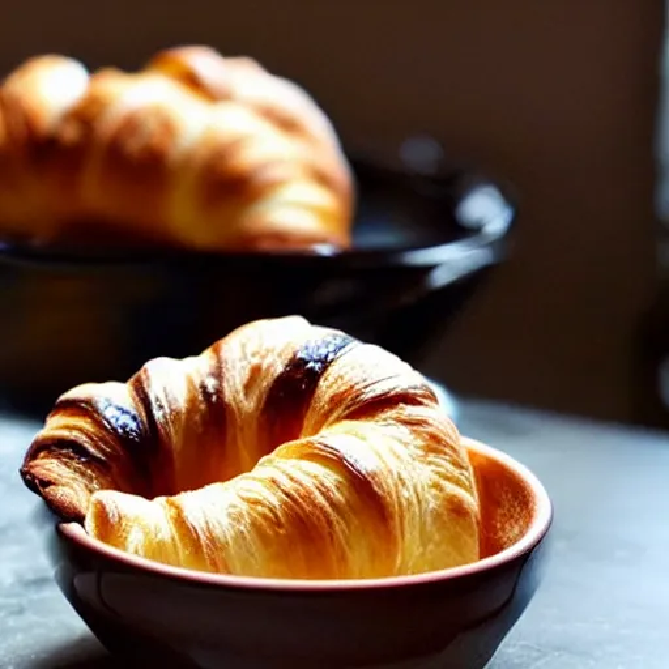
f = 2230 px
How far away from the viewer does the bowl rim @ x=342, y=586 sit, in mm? The bowl rim @ x=342, y=586 sits about 603 millimetres away.
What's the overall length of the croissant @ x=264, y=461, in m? 0.128 metres end to end.
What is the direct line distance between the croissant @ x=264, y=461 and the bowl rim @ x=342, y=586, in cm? Just about 5.6 centimetres.
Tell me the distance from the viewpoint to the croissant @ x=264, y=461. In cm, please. Around 64.4 centimetres.
